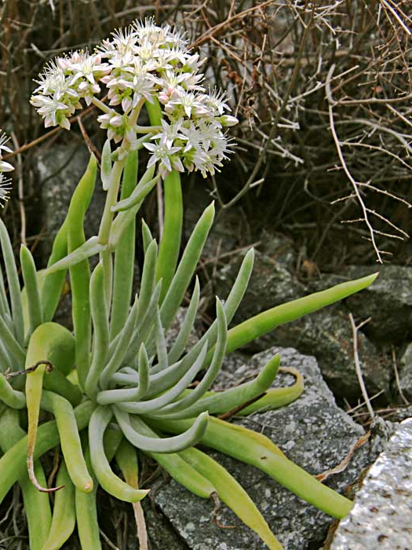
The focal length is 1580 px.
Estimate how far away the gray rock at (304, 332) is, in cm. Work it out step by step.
Opposite edges: (214, 276), (388, 388)
True size ≈ 11.3 cm
Size in pixels = sqrt((388 - 214)^2 + (388 - 276)^2) = 207 px
Distance = focal length * true size / size in pixels = 1580 * 11.3 / 207 = 86.3 cm
